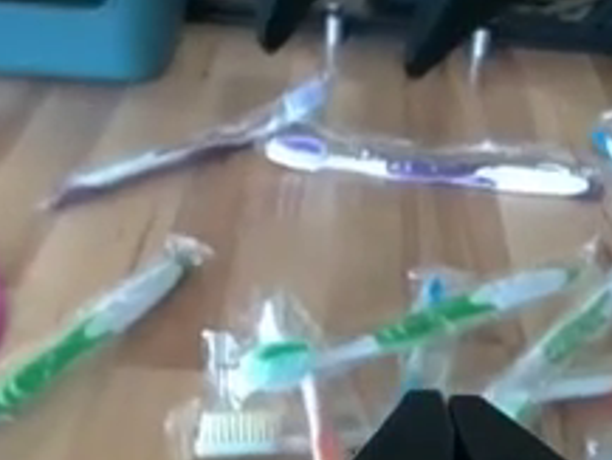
Input: Is it more than 200 mm from the camera to the spot at [114, 294]? Reply YES or NO.
Output: YES
Input: I'm checking: the spot at [590, 325] further than 700 mm from the camera? Reply YES or NO.
Output: NO
Input: Tell me the distance from the viewpoint to the spot at [218, 43].
Output: 658 mm
Input: How far into the scene is the spot at [35, 269], counting from the camera?
Output: 424 mm
Input: Range to the spot at [565, 365]?
Output: 367 mm
Input: How long would a straight line from the spot at [565, 365] to the spot at [114, 294] be?
Output: 194 mm
Input: Okay, the spot at [83, 215] versus the spot at [404, 331]: which one's closer to the camera?
Output: the spot at [404, 331]
